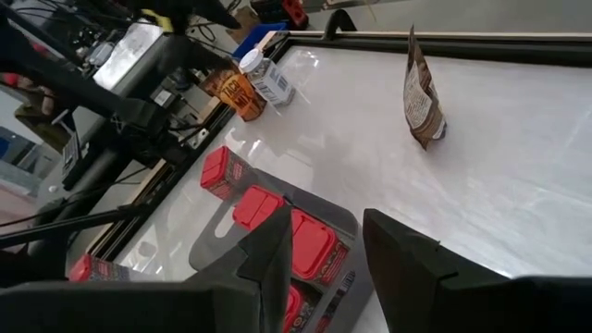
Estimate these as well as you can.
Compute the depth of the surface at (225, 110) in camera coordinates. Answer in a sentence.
The z-distance from the camera to the surface at (225, 110) is 70.0 cm.

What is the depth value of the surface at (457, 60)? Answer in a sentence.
The z-distance from the camera to the surface at (457, 60) is 39.4 cm.

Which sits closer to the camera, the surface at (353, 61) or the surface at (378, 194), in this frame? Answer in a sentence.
Of the surface at (353, 61) and the surface at (378, 194), the shallower in depth is the surface at (378, 194).

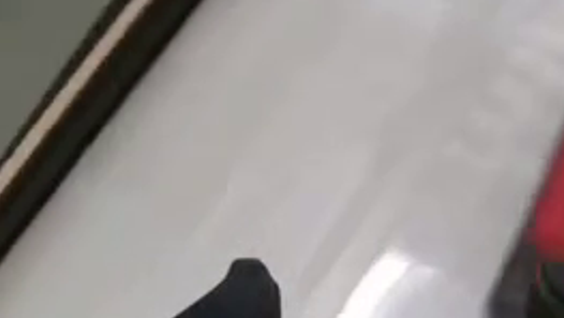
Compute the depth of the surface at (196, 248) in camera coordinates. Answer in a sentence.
The z-distance from the camera to the surface at (196, 248) is 43.9 cm.

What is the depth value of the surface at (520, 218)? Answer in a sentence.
The z-distance from the camera to the surface at (520, 218) is 39.5 cm.

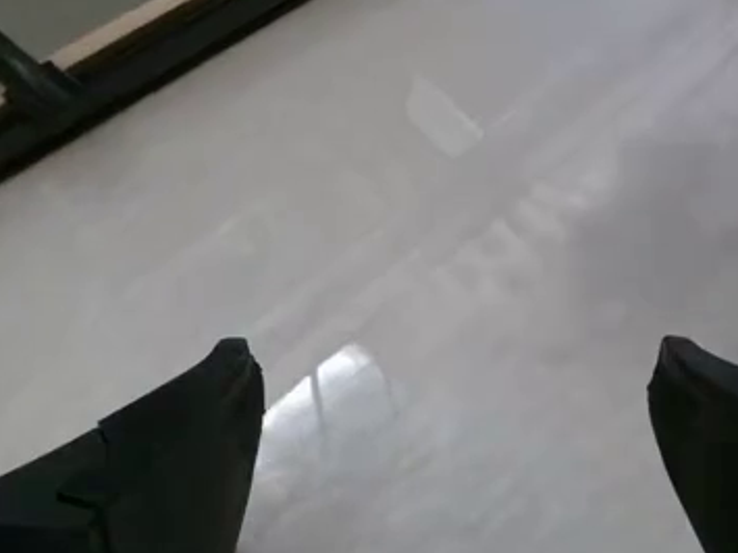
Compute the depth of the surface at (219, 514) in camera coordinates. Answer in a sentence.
The z-distance from the camera to the surface at (219, 514) is 8.7 cm.

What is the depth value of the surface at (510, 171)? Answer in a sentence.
The z-distance from the camera to the surface at (510, 171) is 32.1 cm.

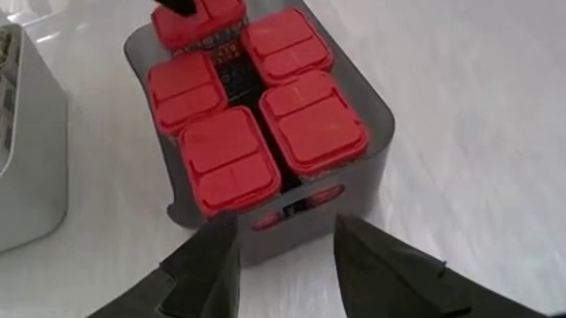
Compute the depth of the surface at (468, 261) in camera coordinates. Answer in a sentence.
The z-distance from the camera to the surface at (468, 261) is 29.1 cm.

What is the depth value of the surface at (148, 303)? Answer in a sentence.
The z-distance from the camera to the surface at (148, 303) is 6.0 cm.

